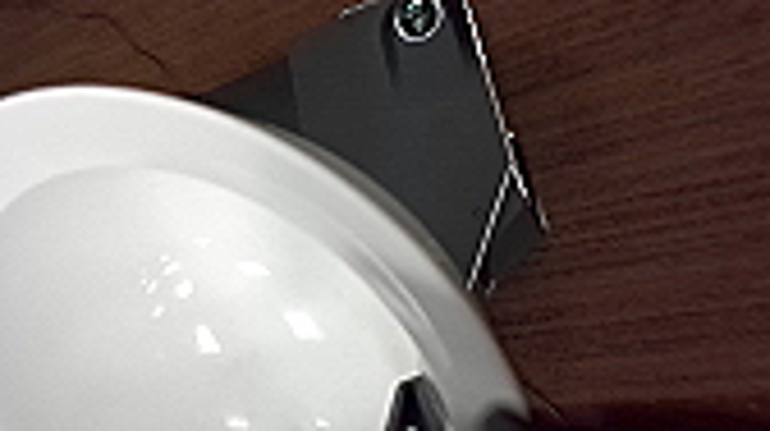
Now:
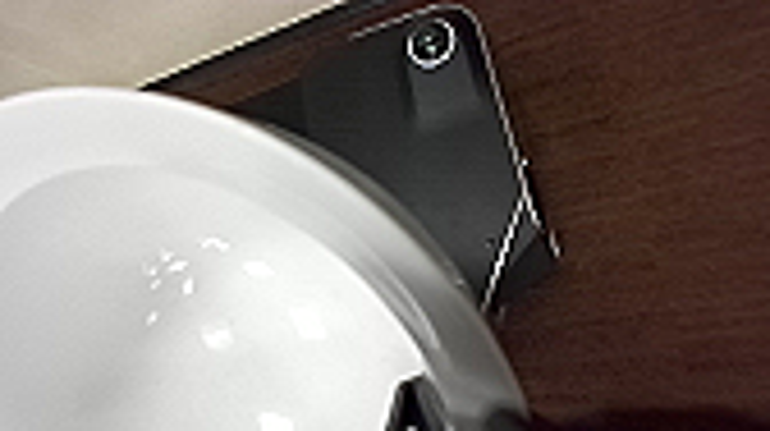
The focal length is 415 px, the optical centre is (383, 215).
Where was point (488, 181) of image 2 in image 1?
[474, 153]
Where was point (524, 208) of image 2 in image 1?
[510, 180]
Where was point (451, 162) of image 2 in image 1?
[438, 136]
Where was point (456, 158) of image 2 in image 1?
[442, 131]
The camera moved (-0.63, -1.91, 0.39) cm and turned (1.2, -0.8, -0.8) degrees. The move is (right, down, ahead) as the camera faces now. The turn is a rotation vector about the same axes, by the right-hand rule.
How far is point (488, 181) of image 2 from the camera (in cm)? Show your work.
Match in image 1: (474, 153)
Lens distortion: small
Corrected for the turn = (474, 153) rotated by (-1.2, 0.8, 0.8) degrees = (481, 163)
Disparity in y = 163 − 181 = -18 px
Pixels from centre = 163 − 215 = -52 px
Depth = (focal length × move down − pixels from centre × move ahead) ÷ disparity = (415 × (-1.91) − (-52) × 0.39) ÷ (-18) = (-792.65 − (-20.28)) ÷ (-18) = -772.37 ÷ (-18) = 42.9 cm
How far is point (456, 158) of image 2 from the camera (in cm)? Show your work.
Match in image 1: (442, 131)
Lens distortion: small
Corrected for the turn = (442, 131) rotated by (-1.2, 0.8, 0.8) degrees = (449, 141)
Disparity in y = 141 − 158 = -17 px
Pixels from centre = 141 − 215 = -74 px
Depth = (focal length × move down − pixels from centre × move ahead) ÷ disparity = (415 × (-1.91) − (-74) × 0.39) ÷ (-17) = (-792.65 − (-28.86)) ÷ (-17) = -763.79 ÷ (-17) = 44.9 cm
